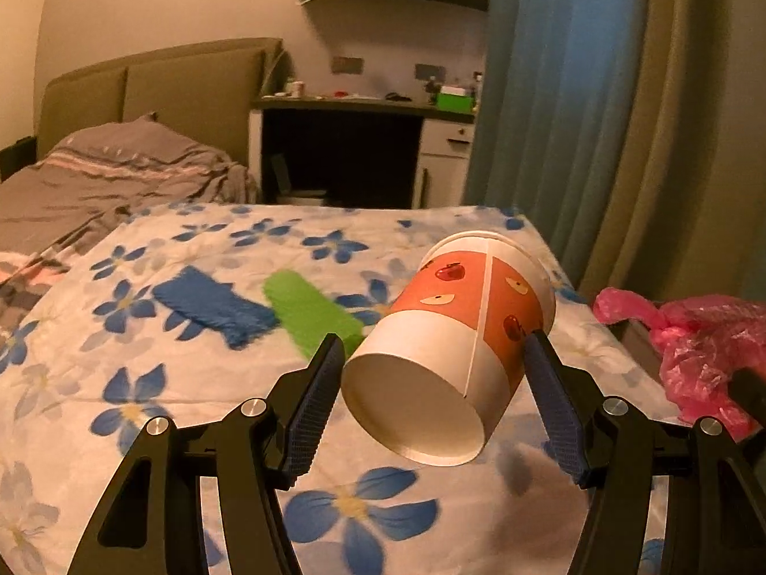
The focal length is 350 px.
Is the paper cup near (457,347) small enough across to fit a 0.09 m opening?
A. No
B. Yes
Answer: B. Yes
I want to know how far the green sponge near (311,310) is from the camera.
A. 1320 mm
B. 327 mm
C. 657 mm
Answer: B. 327 mm
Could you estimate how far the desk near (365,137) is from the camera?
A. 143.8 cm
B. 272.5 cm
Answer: A. 143.8 cm
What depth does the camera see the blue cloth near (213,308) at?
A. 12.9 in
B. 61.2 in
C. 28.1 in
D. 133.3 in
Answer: A. 12.9 in
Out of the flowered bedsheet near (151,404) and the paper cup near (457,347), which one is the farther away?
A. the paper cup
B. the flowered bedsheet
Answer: B. the flowered bedsheet
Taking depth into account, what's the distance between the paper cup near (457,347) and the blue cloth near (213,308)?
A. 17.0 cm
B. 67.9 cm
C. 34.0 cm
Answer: C. 34.0 cm
